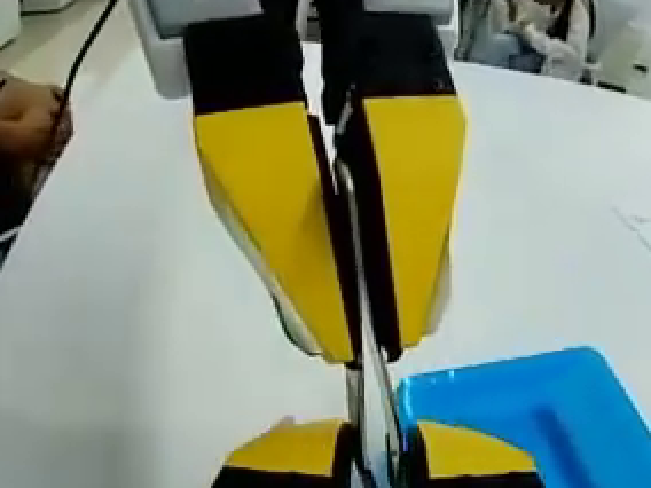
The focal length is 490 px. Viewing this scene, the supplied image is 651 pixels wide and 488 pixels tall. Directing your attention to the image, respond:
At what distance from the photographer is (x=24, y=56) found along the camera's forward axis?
97.44 inches

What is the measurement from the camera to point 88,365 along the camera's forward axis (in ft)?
0.81

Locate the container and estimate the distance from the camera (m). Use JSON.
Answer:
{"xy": [592, 454], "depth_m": 0.219}

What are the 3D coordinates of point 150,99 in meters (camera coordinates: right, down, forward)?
(-0.206, -0.162, 0.519)

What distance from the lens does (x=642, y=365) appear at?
293mm

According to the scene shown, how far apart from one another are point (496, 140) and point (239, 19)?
0.53 m

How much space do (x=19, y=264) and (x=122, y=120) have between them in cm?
23.1

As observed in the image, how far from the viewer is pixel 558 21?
190.1cm

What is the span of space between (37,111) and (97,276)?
59.2 centimetres

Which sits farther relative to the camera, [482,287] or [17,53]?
[17,53]

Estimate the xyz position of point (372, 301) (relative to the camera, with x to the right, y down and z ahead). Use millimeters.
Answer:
(8, 11, 88)

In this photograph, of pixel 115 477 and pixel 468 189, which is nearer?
pixel 115 477

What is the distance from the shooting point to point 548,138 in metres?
0.60

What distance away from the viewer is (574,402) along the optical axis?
23.9 centimetres

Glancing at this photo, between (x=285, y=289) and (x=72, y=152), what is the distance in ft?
1.36

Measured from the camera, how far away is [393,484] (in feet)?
0.33

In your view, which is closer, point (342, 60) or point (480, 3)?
point (342, 60)

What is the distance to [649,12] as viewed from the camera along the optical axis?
3.32 metres
